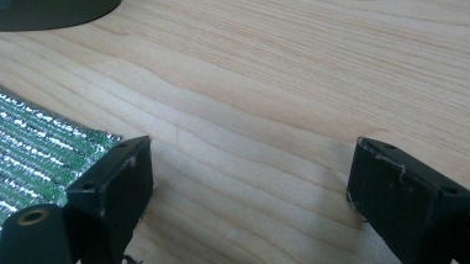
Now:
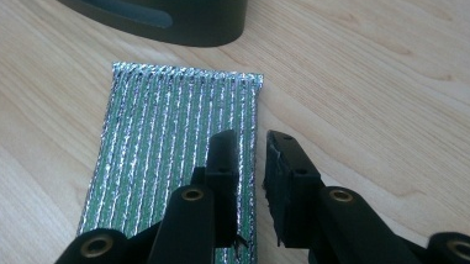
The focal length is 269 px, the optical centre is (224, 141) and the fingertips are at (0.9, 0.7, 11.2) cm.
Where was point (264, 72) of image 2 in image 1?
[151, 36]
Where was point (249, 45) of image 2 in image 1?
[130, 12]
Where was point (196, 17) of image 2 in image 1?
out of view
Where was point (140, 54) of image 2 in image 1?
out of view
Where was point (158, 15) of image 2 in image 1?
out of view
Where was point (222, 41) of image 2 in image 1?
[94, 15]
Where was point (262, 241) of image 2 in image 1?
[159, 257]
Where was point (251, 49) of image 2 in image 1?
[132, 17]
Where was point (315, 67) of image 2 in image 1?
[215, 18]
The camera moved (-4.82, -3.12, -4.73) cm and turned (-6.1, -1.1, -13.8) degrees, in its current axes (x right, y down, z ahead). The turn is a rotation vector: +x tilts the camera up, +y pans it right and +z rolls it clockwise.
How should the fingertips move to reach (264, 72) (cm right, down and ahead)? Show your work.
In image 1: (151, 36)
Lens distortion: small
Without the rotation = (151, 36) rotated by (6.1, 1.1, 13.8) degrees = (185, -13)
Parallax in y = -13 - 72 = -85 px
Pixels from centre = -13 - 141 = -154 px
Depth = (focal length * move down - pixels from centre * move ahead) / parallax = (269 * (-3.12) - (-154) * (-4.73)) / (-85) = (-839.28 - 728.42) / (-85) = -1567.7 / (-85) = 18.4 cm
Right of the camera = (x - centre x) * depth / focal length = (264 - 224) * 18.4 / 269 = 2.7 cm
Down from the camera = (y - centre y) * depth / focal length = (72 - 141) * 18.4 / 269 = -4.7 cm
Offset = (right, down, depth) - fingertips = (2.7, -4.7, 18.4) - (0.9, 0.7, 11.2) = (1.8, -5.4, 7.2) cm
Between the fingers? no
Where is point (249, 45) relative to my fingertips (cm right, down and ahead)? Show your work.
In image 1: (130, 12)
Lens distortion: small
Without the rotation = (130, 12) rotated by (6.1, 1.1, 13.8) degrees = (169, -44)
Parallax in y = -44 - 45 = -89 px
Pixels from centre = -44 - 141 = -185 px
Depth = (focal length * move down - pixels from centre * move ahead) / parallax = (269 * (-3.12) - (-185) * (-4.73)) / (-89) = (-839.28 - 875.05) / (-89) = -1714.33 / (-89) = 19.3 cm
Right of the camera = (x - centre x) * depth / focal length = (249 - 224) * 19.3 / 269 = 1.8 cm
Down from the camera = (y - centre y) * depth / focal length = (45 - 141) * 19.3 / 269 = -6.9 cm
Offset = (right, down, depth) - fingertips = (1.8, -6.9, 19.3) - (0.9, 0.7, 11.2) = (0.9, -7.6, 8.1) cm
Between the fingers? no
